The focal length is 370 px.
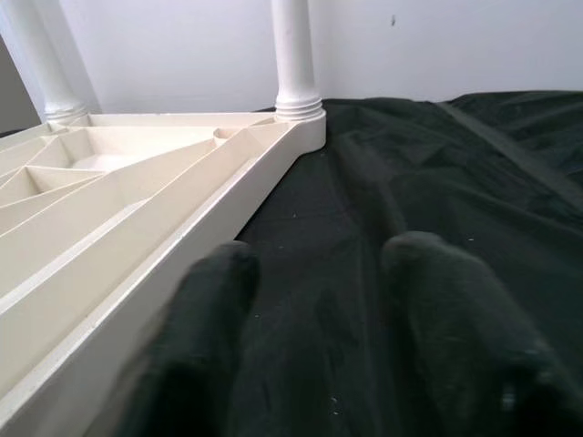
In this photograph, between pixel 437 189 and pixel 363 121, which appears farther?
pixel 363 121

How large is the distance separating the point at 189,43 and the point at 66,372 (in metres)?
0.426

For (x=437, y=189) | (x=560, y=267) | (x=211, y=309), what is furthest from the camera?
(x=437, y=189)

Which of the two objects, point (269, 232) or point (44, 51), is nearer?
point (269, 232)

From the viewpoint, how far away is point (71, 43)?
47.3 cm

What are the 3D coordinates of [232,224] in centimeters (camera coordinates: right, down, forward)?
(-3.7, 0.7, 22.7)

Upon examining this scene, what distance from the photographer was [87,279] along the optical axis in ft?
0.563

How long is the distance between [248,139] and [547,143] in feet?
0.853

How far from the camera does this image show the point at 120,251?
0.632ft

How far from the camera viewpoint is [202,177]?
0.262m

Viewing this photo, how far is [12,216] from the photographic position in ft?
0.773

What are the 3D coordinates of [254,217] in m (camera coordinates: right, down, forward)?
(-0.026, 0.003, 0.252)

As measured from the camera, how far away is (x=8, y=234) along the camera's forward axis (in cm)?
20.5

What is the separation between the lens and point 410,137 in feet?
1.152

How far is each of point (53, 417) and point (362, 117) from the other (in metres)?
0.370

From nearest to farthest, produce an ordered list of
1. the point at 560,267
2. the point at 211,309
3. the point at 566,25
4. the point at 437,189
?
1. the point at 211,309
2. the point at 560,267
3. the point at 437,189
4. the point at 566,25

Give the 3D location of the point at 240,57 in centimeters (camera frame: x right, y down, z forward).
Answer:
(-6.2, -18.7, 44.3)

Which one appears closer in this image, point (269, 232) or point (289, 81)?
point (269, 232)

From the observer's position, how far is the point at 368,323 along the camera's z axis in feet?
0.519

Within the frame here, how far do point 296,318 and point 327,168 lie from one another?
0.180 metres

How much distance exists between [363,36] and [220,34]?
0.168 metres

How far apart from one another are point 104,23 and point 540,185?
0.503 m

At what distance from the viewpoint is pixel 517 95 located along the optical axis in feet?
1.333
